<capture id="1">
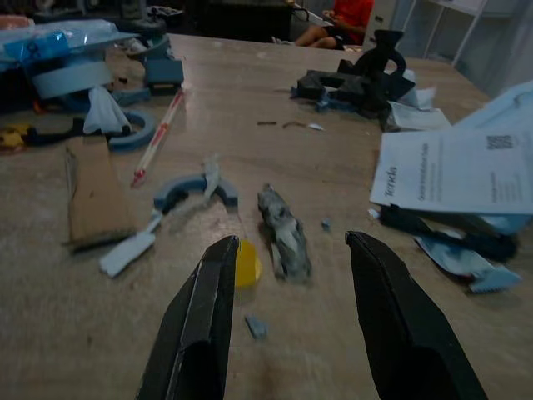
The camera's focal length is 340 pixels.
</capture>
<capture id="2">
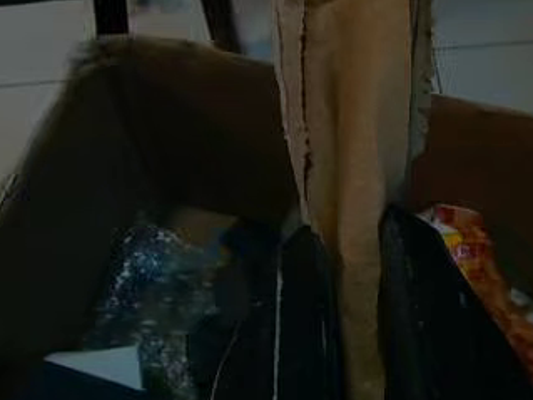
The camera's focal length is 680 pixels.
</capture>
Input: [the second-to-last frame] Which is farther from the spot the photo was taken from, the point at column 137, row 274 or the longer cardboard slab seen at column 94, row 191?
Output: The longer cardboard slab seen at column 94, row 191
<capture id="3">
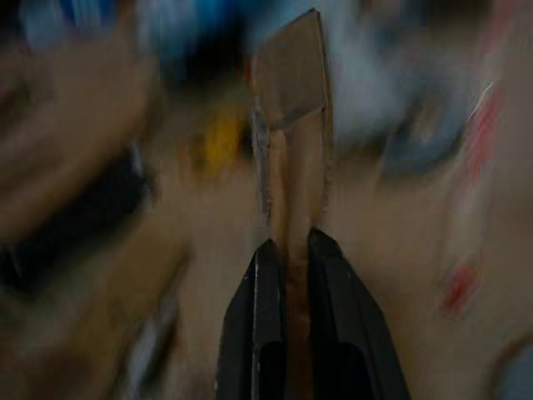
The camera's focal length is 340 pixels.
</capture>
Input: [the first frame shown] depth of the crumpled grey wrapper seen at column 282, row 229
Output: 246 millimeters
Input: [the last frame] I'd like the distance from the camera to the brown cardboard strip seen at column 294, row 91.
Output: 124 millimeters
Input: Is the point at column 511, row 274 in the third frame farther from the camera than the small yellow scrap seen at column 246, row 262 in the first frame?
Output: No
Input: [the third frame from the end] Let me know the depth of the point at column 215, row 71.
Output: 532 millimeters
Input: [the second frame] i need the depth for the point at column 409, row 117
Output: 108 millimeters
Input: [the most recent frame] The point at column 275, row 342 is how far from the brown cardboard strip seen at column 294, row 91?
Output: 88 millimeters
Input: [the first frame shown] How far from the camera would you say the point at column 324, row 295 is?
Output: 226 millimeters
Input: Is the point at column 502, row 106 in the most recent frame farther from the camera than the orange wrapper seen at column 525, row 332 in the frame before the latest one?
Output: No
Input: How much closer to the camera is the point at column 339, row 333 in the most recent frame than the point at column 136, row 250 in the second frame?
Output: 365 millimeters
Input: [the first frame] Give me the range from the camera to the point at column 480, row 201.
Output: 277 millimeters
